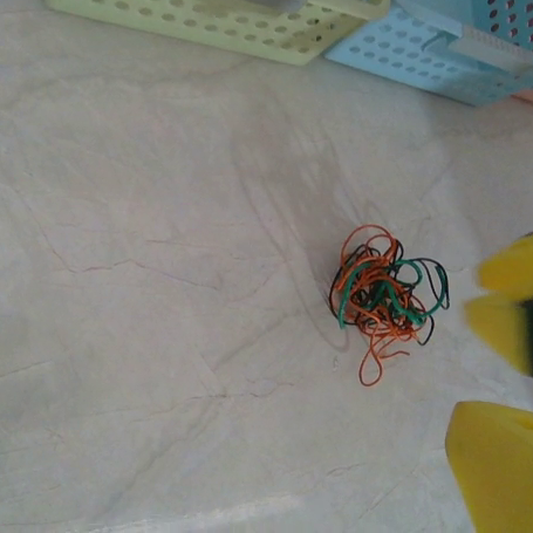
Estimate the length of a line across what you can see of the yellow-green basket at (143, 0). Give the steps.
Physical size ≈ 17.8 cm
Opposite edges: (90, 17), (378, 17)
Apparent size = 378 − 90 = 288 px
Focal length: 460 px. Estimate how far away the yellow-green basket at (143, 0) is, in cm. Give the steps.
Distance from the camera = focal length × physical size ÷ apparent size = 460 × 17.8 ÷ 288 = 28.4 cm
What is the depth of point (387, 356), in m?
0.34
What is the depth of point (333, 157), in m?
0.35
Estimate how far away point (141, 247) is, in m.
0.28
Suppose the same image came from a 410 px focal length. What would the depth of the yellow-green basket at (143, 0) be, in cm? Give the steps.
Distance from the camera = focal length × physical size ÷ apparent size = 410 × 17.8 ÷ 288 = 25.3 cm
